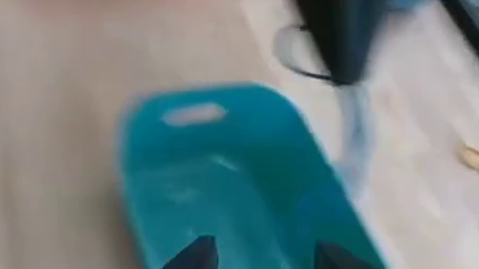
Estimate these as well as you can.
the teal basket at (231, 178) separation from fingertips: 156 millimetres
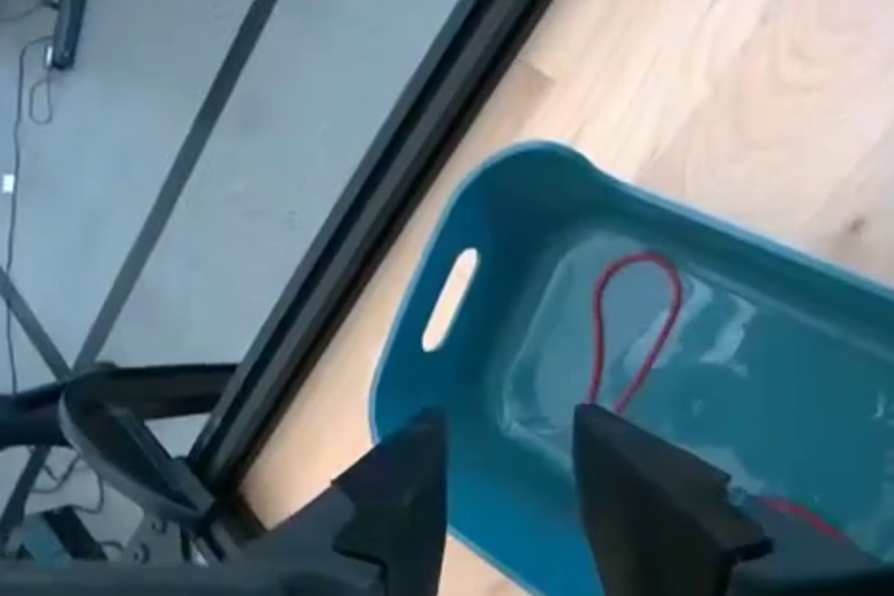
the teal basket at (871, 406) separation from fingertips: 124 millimetres
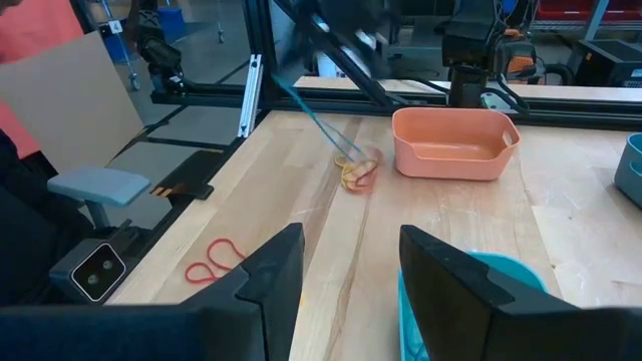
the teal basket at (413, 347) separation from fingertips: 190 millimetres
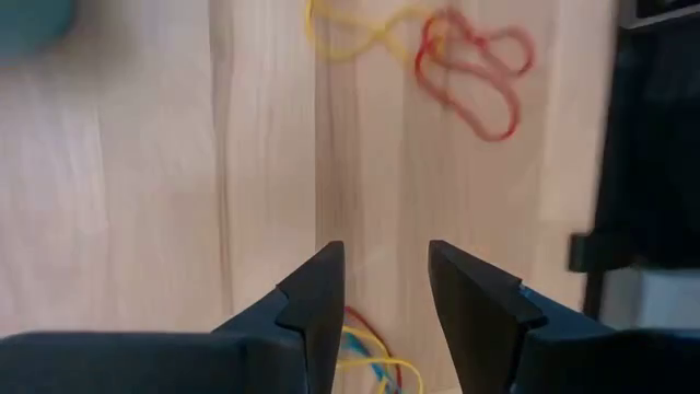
the teal basket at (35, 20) separation from fingertips: 147 millimetres
